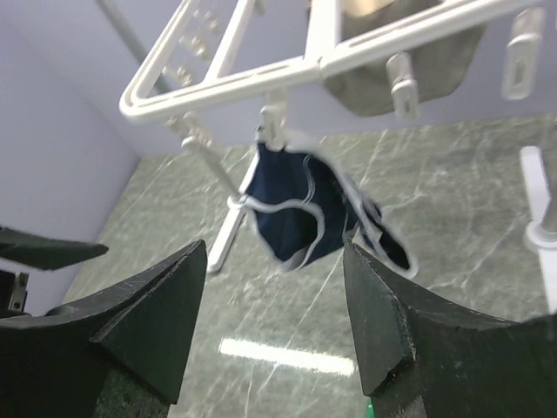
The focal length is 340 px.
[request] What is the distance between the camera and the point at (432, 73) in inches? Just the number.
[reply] 19.2
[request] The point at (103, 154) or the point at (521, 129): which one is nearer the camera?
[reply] point at (521, 129)
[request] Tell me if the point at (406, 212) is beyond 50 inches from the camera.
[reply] no
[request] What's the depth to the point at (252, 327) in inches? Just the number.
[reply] 25.4
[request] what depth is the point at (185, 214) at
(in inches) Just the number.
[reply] 35.1
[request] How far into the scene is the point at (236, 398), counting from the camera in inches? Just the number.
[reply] 22.9
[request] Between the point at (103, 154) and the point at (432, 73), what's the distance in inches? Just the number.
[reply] 36.4
